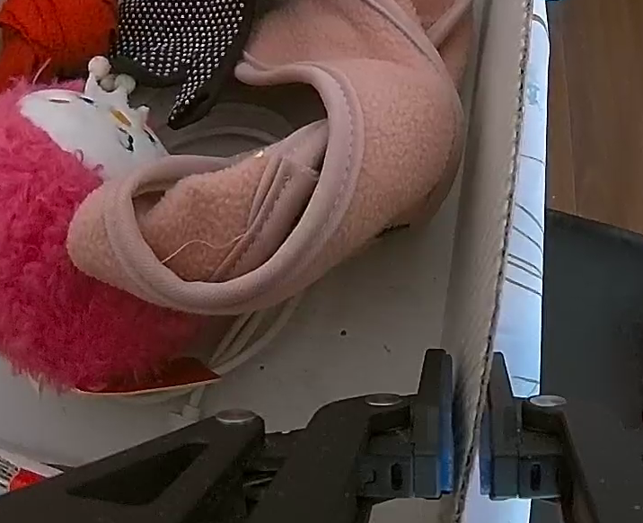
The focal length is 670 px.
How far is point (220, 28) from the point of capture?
230mm

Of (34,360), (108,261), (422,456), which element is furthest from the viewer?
(34,360)

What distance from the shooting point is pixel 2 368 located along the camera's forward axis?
0.758 ft

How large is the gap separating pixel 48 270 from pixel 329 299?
10.0cm

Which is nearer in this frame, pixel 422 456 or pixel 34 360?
pixel 422 456

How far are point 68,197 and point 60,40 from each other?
0.107 m

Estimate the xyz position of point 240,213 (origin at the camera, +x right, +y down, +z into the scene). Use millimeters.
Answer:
(-19, -11, 151)

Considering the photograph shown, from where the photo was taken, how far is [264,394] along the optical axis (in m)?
0.221

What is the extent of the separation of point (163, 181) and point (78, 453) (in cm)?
11.6

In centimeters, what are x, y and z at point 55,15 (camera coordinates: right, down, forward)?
(-10.8, -9.1, 23.6)

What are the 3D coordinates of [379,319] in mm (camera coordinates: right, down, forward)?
(19, 19, 226)

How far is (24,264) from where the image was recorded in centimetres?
16.0

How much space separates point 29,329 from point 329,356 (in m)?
0.100

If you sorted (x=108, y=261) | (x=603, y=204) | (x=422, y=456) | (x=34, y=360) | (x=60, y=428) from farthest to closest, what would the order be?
(x=603, y=204) > (x=60, y=428) > (x=34, y=360) > (x=108, y=261) > (x=422, y=456)

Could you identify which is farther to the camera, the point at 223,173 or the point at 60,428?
the point at 60,428

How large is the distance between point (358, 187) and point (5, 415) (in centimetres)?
16.4

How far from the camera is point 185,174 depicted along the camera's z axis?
0.517ft

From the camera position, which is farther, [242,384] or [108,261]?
[242,384]

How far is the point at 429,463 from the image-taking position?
0.091 m

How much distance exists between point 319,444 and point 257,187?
0.079 m

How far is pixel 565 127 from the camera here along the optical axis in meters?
1.094

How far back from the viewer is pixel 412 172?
170 mm

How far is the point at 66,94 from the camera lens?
187 mm
